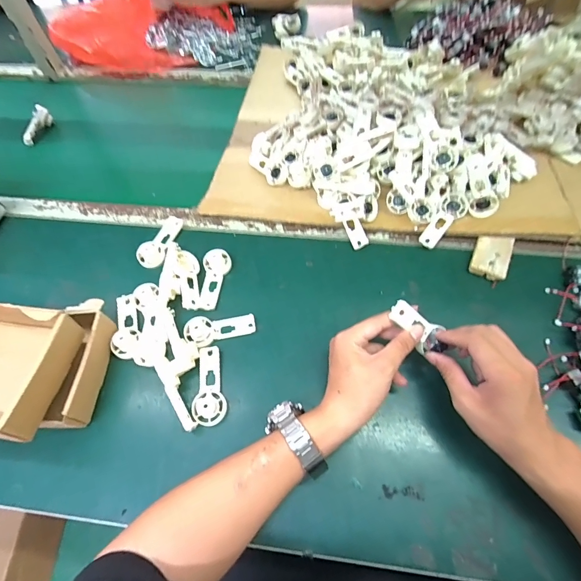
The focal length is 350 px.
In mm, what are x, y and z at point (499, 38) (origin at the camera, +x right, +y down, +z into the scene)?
(432, -521, 701)

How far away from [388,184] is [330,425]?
0.380m

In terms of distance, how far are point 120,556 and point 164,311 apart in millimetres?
262

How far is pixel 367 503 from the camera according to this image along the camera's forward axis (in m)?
0.382

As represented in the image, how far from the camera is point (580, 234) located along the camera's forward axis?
500 millimetres

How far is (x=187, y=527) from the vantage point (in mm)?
319

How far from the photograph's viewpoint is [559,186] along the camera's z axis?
0.548 metres

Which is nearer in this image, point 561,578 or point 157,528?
point 157,528

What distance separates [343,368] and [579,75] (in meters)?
0.667

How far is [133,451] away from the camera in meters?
0.420

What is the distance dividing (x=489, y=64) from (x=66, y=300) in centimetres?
92.1

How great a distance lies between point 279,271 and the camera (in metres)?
0.524

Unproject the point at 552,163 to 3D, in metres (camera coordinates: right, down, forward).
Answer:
(0.444, -0.215, 0.580)

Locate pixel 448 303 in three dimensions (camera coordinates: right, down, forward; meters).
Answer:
(0.225, 0.017, 0.493)

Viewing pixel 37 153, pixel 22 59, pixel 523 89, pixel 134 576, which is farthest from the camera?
pixel 22 59

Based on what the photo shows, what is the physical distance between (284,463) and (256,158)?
0.500 meters

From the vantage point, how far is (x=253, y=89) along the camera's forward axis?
0.754 m

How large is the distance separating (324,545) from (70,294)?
0.489 meters

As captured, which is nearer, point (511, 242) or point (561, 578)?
point (561, 578)

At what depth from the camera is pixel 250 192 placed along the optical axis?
595 mm

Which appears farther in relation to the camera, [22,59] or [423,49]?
[22,59]

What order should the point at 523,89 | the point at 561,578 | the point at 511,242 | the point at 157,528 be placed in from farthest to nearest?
the point at 523,89, the point at 511,242, the point at 561,578, the point at 157,528

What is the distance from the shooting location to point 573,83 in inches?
23.13
